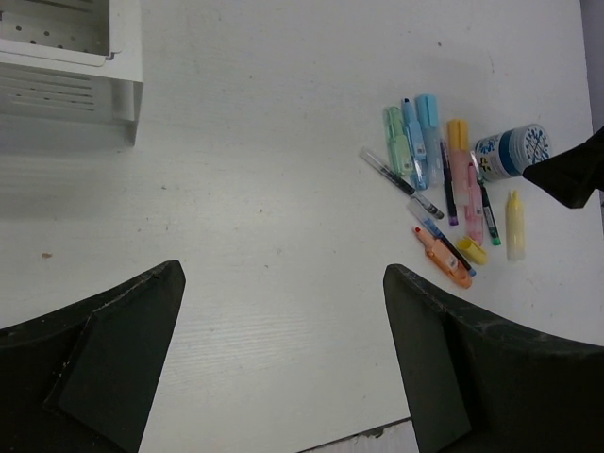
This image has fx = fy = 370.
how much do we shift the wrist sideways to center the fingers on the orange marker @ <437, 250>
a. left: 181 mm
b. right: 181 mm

b. right: 181 mm

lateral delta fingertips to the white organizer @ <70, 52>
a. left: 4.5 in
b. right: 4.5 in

a. left: 4.5 in

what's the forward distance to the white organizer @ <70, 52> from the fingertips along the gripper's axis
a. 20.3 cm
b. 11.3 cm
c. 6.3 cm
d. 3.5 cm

b. 11.3 cm

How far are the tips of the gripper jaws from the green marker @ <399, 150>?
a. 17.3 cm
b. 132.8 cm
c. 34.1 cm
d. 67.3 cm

c. 34.1 cm

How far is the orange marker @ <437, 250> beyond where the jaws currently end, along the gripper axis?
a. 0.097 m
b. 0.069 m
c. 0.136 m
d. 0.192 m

d. 0.192 m

